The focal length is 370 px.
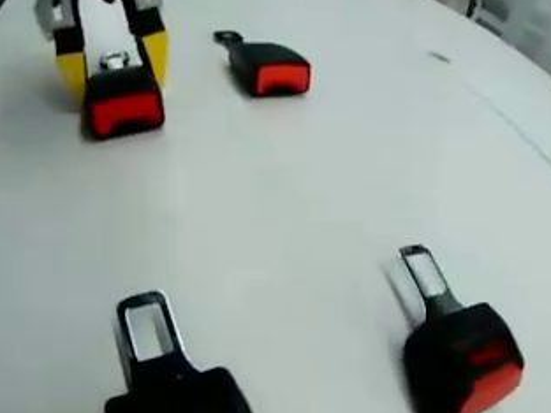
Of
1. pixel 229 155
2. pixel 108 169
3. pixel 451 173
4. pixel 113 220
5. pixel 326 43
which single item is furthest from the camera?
pixel 326 43

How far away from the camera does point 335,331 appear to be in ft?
0.516

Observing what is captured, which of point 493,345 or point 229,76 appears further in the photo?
point 229,76

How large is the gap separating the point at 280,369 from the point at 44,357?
100 mm

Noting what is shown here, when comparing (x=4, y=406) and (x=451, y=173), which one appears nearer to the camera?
(x=4, y=406)

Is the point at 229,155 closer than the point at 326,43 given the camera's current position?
Yes

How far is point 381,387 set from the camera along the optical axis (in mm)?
142

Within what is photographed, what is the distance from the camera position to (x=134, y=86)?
0.220 metres

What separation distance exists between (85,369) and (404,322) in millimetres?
146

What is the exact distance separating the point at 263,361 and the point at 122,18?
47.4 centimetres

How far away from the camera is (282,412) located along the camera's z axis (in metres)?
0.128

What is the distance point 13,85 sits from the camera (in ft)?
0.943

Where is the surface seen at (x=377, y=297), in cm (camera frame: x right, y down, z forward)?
(5.1, 4.2, 17.3)

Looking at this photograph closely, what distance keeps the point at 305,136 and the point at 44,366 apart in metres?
0.212

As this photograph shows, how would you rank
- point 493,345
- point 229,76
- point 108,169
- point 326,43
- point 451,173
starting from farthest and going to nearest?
point 326,43 > point 229,76 > point 451,173 > point 108,169 > point 493,345

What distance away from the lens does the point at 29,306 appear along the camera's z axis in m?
0.138

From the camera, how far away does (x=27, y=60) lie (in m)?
0.331

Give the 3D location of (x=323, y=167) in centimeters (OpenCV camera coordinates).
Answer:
(3.1, -2.5, 23.5)

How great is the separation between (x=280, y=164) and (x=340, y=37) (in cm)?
29.5

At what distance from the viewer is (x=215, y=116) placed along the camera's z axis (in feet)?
0.852

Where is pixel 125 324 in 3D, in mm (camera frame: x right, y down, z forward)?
(-60, 47, 136)

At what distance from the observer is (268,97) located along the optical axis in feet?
0.950

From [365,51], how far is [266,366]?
0.391 metres
